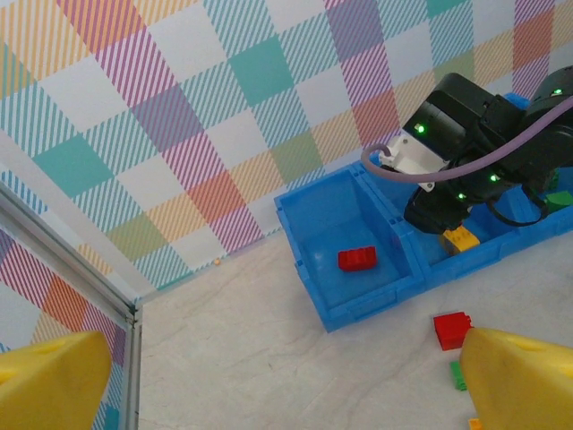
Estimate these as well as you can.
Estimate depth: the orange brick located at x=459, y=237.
51.8cm.
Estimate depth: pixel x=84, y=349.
8.2cm.
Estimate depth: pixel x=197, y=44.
53.1cm.
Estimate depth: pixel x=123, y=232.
66.8cm.
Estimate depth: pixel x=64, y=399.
7.5cm.
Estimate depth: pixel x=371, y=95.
66.0cm.
